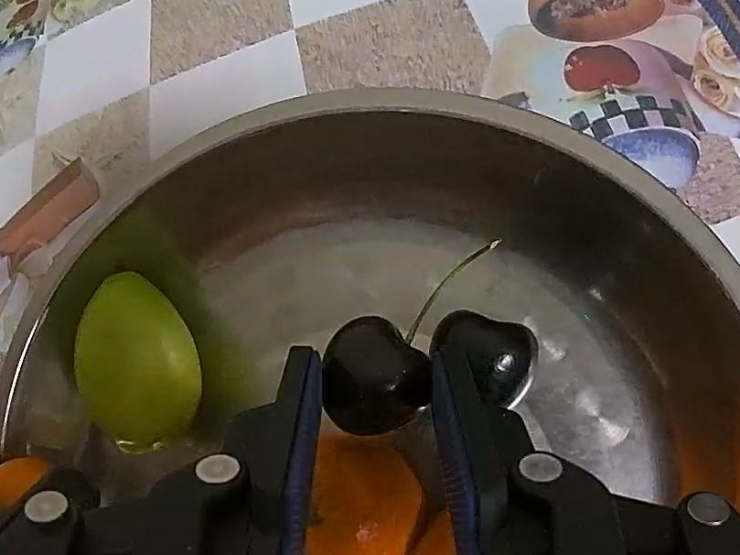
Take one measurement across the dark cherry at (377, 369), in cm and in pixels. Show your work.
Physical span ~ 2.7 cm
Endpoints: (377, 316), (377, 433)
Apparent span = 433 - 316 = 117 px
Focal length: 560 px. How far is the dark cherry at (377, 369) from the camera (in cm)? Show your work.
Depth = focal length * physical span / apparent span = 560 * 2.7 / 117 = 12.9 cm
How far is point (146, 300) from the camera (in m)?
0.15
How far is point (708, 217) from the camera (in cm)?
14.8
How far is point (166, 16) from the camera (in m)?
0.23
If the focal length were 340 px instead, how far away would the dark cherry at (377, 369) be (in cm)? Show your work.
Depth = focal length * physical span / apparent span = 340 * 2.7 / 117 = 7.8 cm
